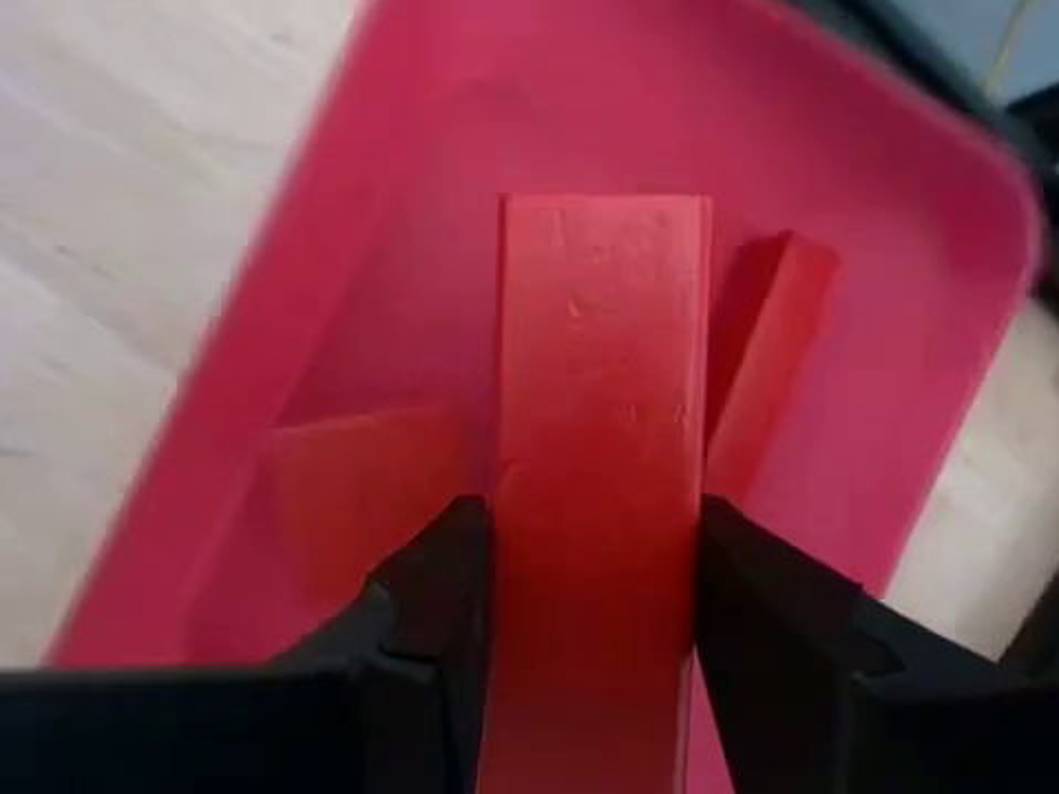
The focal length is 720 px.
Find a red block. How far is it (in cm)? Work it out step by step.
Location: (602, 374)
Endpoints: (493, 490), (699, 498)
Size in pixels = √((699 − 493)² + (498 − 490)²) = 206 px
Actual size ≈ 2.6 cm
Distance = focal length × actual size / size in pixels = 720 × 2.6 / 206 = 9.1 cm
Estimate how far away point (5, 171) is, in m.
0.160
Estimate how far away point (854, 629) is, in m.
0.065
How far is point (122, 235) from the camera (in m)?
0.165
